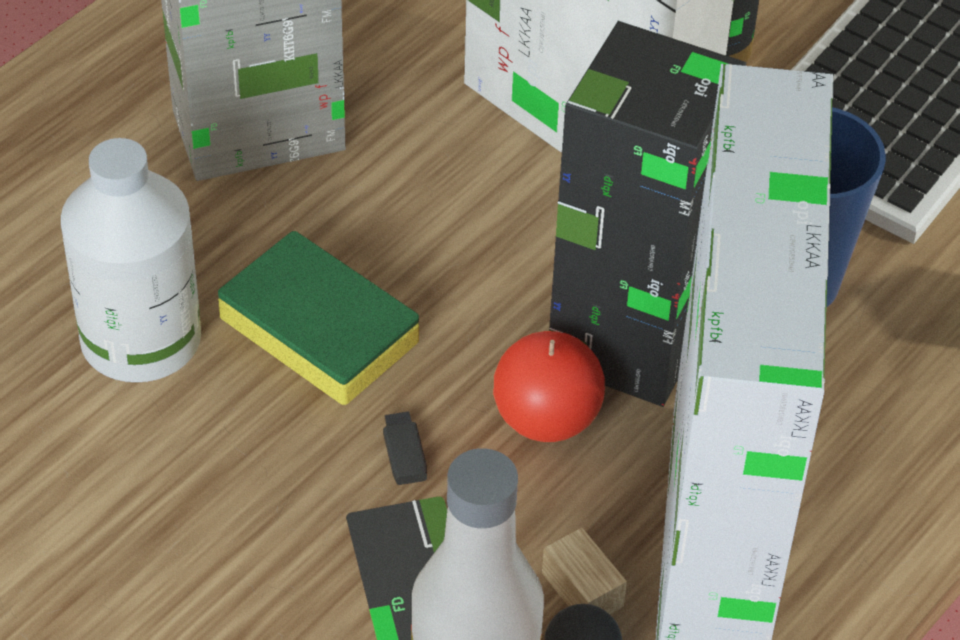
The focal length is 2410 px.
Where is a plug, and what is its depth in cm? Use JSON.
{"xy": [404, 449], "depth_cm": 131.1}
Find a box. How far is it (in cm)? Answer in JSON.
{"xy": [749, 357], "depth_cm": 102.6}
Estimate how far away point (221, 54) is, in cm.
137.6
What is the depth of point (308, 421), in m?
1.33
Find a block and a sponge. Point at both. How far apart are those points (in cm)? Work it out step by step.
Block: at (583, 573), depth ≈ 124.4 cm
Sponge: at (319, 317), depth ≈ 134.9 cm
Gap in the image plane ≈ 19.5 cm
Depth gap = 134.9 - 124.4 = 10.5 cm
Distance = sqrt(gap in the image plane^2 + depth gap^2) = sqrt(19.5^2 + 10.5^2) = 22.1 cm
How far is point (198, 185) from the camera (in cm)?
144.6
